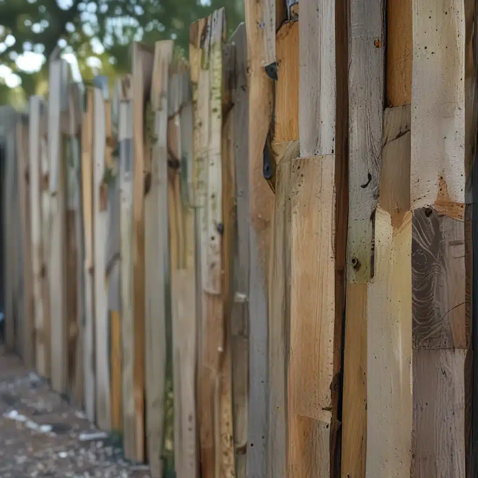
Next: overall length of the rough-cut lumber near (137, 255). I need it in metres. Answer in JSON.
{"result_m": 1.72}
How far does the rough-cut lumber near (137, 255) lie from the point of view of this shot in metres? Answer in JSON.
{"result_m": 3.33}
